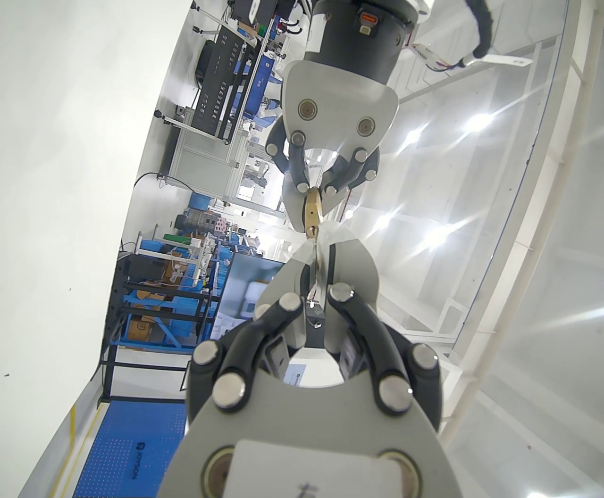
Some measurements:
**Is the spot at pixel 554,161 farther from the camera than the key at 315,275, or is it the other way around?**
spot at pixel 554,161

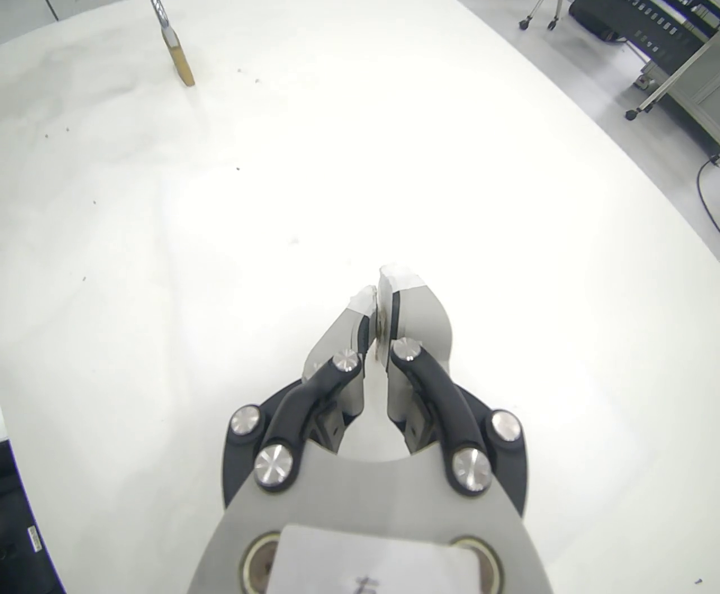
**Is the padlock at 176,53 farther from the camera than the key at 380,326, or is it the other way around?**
padlock

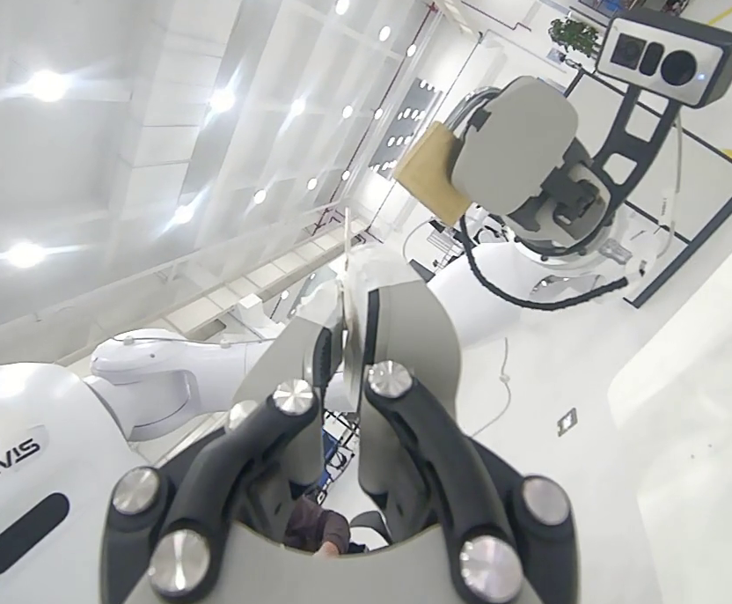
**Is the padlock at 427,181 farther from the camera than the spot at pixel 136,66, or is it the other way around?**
spot at pixel 136,66

